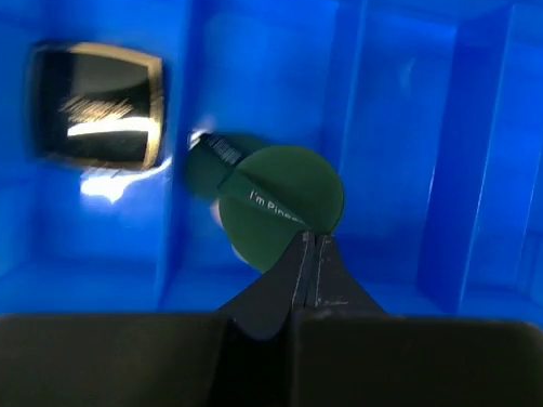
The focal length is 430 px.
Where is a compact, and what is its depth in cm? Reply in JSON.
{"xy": [96, 93], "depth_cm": 21.9}
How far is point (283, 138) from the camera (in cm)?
26.1
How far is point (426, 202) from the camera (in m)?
0.290
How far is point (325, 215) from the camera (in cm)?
14.9
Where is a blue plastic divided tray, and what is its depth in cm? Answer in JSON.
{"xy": [484, 94], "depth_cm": 24.5}
